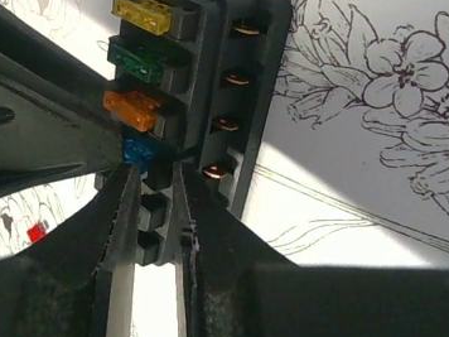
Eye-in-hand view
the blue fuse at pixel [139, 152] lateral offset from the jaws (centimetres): left 0.1
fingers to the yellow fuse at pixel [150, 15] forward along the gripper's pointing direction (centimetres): 2.7
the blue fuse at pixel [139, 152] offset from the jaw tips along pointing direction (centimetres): 0.7
